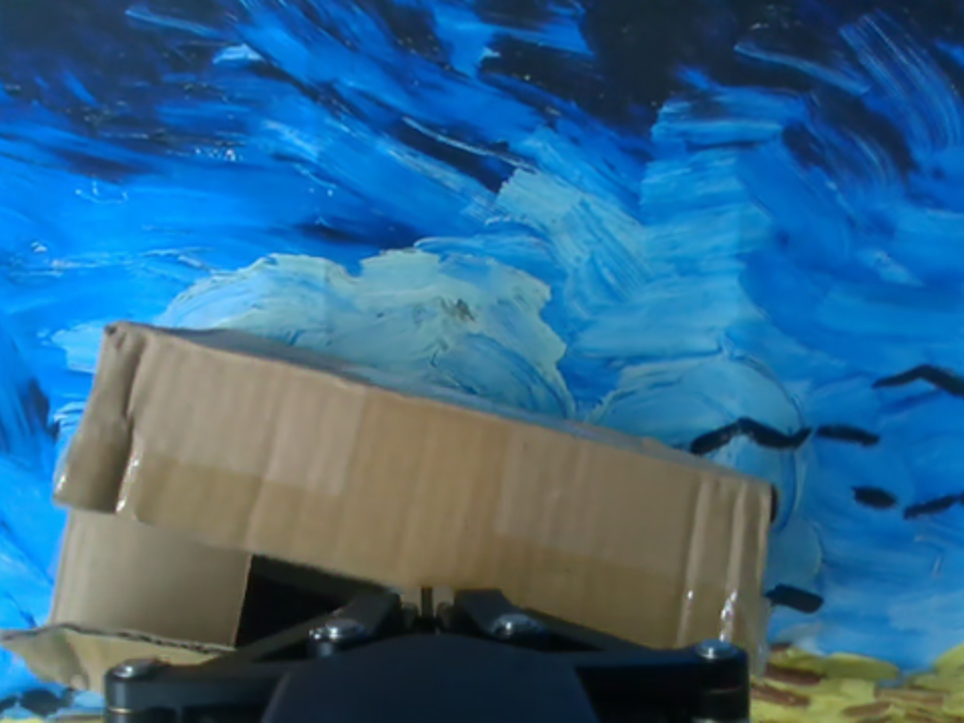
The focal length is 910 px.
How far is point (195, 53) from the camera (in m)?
0.412
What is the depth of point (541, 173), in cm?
41.4
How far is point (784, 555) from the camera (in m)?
0.412
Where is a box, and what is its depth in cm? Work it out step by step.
Position in the image: (258, 448)
Endpoints: (60, 475), (767, 522)
Apparent size = sqrt((767 - 60)**2 + (522 - 475)**2) = 709 px
Physical size ~ 20.1 cm
Depth = focal length * physical size / apparent size = 910 * 20.1 / 709 = 25.8 cm
